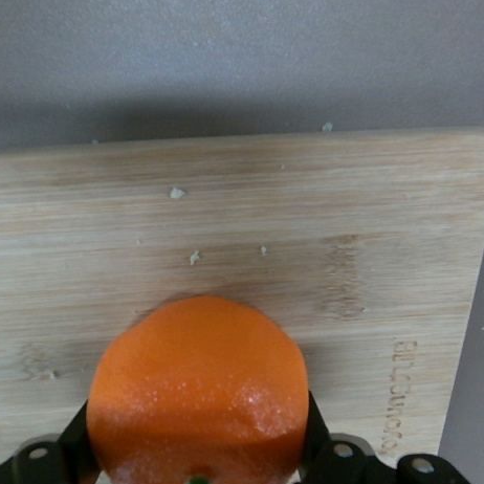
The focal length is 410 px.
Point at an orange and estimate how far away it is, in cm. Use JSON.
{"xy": [197, 408], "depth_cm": 10.9}
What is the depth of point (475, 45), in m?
0.138
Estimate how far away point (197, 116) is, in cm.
14.2
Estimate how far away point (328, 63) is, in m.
0.137
